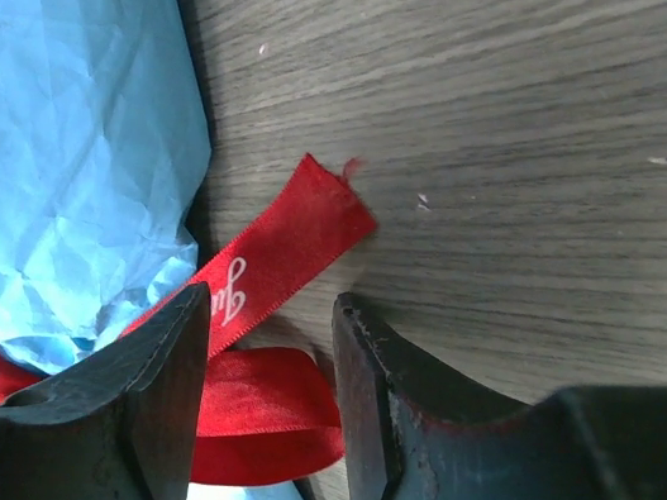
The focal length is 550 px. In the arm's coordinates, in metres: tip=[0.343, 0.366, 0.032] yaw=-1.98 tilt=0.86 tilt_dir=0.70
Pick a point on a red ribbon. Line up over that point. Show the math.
Red ribbon: at (267, 442)
Where the gripper would land: (270, 303)
Offset right in the picture: about 0.003 m
Offset up in the picture: about -0.050 m
Picture right, in the arm's axes = (cos(yaw), sin(yaw)) = (cos(-1.98), sin(-1.98)) = (-0.398, -0.917)
Picture up, in the arm's axes = (-sin(yaw), cos(yaw)) = (0.917, -0.398)
Move = offset right * picture right + offset up * picture up = 0.003 * (-0.398, -0.917) + (-0.050) * (0.917, -0.398) = (-0.047, 0.017) m
New position = tip + move = (0.343, 0.366) + (-0.047, 0.017) = (0.296, 0.383) m
Length of the move = sqrt((-0.047)^2 + 0.017^2) = 0.050 m
Lined up already (within 0.02 m)? 0.050 >= 0.02, so no
